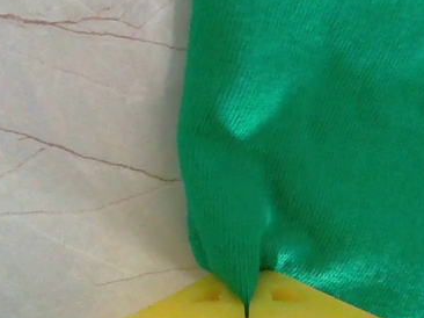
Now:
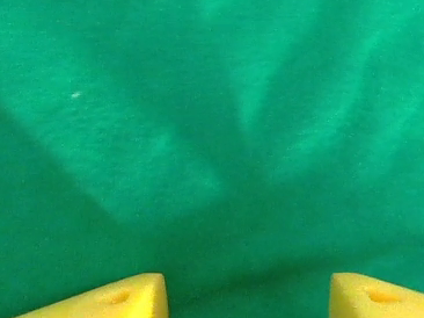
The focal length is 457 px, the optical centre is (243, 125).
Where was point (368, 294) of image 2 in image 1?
on the gripper
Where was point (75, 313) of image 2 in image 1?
on the gripper
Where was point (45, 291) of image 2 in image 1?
moved
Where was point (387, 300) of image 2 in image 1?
on the gripper
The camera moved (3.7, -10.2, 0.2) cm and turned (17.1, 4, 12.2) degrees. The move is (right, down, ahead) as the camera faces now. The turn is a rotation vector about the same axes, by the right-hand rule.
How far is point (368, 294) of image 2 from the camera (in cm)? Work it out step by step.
Match in image 1: it moves with the camera, so can't triangulate
Depth ≈ 7.9 cm
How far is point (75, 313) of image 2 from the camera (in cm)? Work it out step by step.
Match in image 1: it moves with the camera, so can't triangulate
Depth ≈ 7.2 cm
